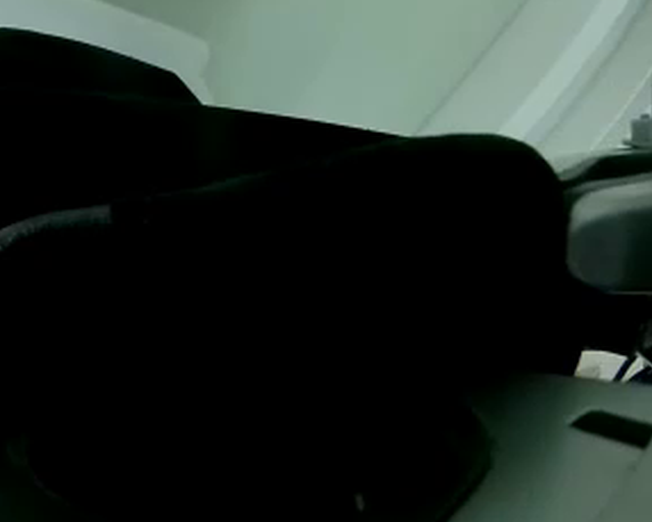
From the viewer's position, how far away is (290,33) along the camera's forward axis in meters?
0.518

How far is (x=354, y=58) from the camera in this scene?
0.646 metres

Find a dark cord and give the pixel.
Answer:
[33,229]

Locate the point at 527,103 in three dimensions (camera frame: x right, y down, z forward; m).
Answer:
(0.572, -0.383, 0.865)

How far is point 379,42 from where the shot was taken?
64.3cm

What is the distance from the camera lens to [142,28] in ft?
0.920

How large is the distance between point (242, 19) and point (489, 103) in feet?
2.406

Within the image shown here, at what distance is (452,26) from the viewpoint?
713 millimetres

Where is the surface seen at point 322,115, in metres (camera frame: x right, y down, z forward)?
(0.003, -0.323, 0.740)

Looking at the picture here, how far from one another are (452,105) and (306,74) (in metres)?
0.522

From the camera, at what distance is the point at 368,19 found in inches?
22.79

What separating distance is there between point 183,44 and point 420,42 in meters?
0.602

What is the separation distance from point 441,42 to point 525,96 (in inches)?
11.23

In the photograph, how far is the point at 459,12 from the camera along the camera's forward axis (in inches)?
27.05

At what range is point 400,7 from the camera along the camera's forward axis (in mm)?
594
